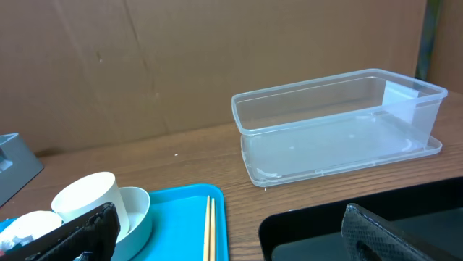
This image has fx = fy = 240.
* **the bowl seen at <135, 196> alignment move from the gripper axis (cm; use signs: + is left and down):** (+14.3, +16.8)
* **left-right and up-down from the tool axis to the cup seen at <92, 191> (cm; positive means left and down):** (+17.7, +12.5)
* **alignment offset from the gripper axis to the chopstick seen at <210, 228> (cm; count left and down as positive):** (+2.7, +18.4)
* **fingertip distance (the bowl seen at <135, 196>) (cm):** 30.2
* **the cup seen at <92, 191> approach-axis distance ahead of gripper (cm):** 16.6
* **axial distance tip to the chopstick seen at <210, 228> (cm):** 16.4
